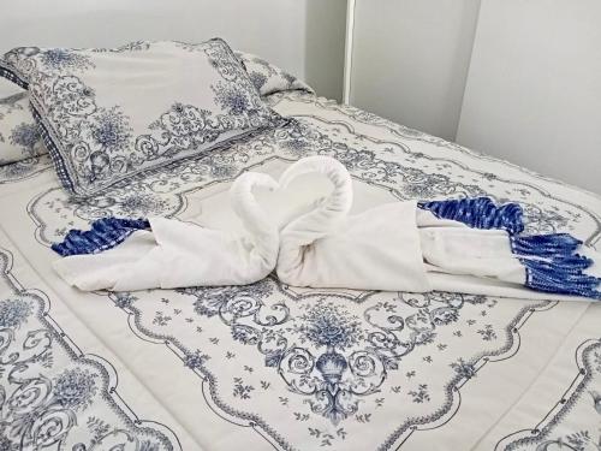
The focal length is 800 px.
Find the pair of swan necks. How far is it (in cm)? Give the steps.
Location: (299, 221)
Edge pixels: (250, 238), (350, 176)
Size in the image = sqrt((350 - 250)^2 + (238 - 176)^2) = 118 px
Real size ≈ 19.2 cm
Depth = focal length * real size / size in the image = 800 * 19.2 / 118 = 130.2 cm
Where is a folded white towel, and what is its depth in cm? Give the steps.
Location: (184, 251)
Edge pixels: (66, 280), (275, 227)
Size in the image = sqrt((275 - 66)^2 + (280 - 227)^2) = 216 px
Real size ≈ 35.3 cm
Depth = focal length * real size / size in the image = 800 * 35.3 / 216 = 130.7 cm
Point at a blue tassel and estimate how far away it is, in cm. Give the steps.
Location: (478, 213)
Edge pixels: (418, 203), (523, 221)
Size in the image = sqrt((523 - 418)^2 + (221 - 203)^2) = 107 px
Real size ≈ 19.2 cm
Depth = focal length * real size / size in the image = 800 * 19.2 / 107 = 143.6 cm
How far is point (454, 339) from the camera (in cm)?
122.0
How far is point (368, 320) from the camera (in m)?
1.249
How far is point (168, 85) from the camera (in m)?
1.689
